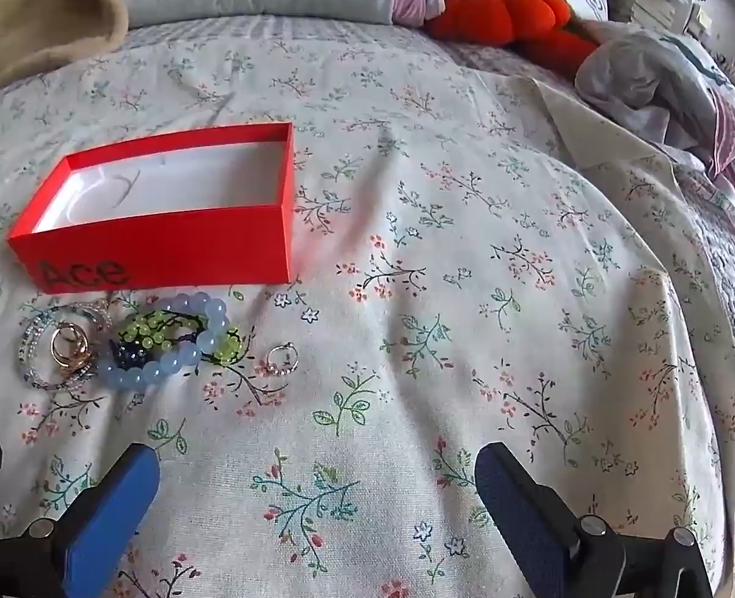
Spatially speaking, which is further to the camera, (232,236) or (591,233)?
(591,233)

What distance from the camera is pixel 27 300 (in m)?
0.18

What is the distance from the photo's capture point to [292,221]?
0.24 metres

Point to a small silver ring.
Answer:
[282,359]

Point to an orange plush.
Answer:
(510, 18)

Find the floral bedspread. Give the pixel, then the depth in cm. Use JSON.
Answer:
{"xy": [455, 293], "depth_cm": 23.3}

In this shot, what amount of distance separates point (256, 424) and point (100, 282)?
141mm

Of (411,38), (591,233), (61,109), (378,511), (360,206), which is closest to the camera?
(378,511)

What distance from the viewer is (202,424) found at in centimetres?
15.3

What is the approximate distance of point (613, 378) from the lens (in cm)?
21.2

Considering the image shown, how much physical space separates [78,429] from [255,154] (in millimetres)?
196

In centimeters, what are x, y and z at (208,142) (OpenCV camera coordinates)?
(-10.4, -11.0, 22.4)

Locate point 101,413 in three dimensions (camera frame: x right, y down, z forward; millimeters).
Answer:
(-137, 57, 152)

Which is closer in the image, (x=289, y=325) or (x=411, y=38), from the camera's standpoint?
(x=289, y=325)

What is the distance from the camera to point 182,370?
173 mm

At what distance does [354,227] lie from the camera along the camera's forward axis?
9.92 inches

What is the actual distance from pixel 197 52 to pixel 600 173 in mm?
556

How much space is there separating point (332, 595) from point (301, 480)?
54 millimetres

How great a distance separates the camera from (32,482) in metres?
0.12

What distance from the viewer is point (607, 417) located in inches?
7.58
